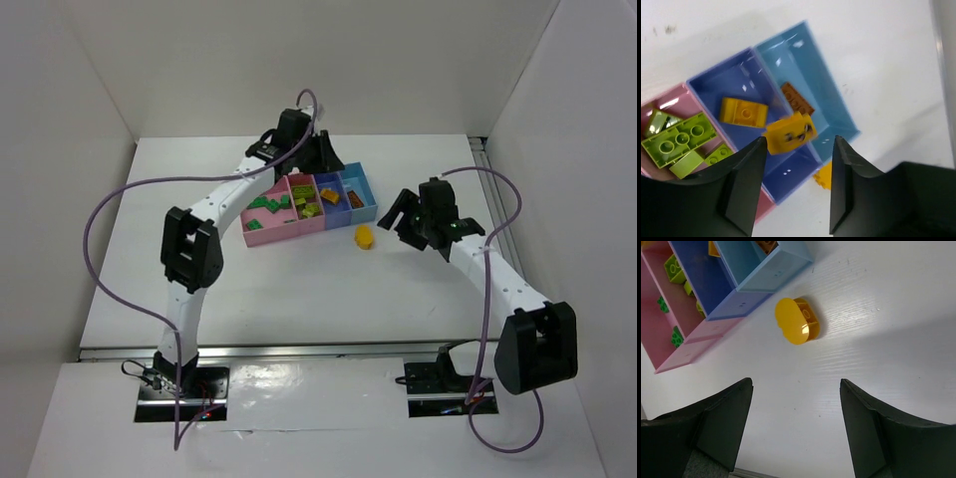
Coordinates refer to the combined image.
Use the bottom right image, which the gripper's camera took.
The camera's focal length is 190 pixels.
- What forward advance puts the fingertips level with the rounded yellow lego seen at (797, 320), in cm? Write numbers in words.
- eleven centimetres
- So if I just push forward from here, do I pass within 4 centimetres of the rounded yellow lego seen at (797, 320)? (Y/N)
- Y
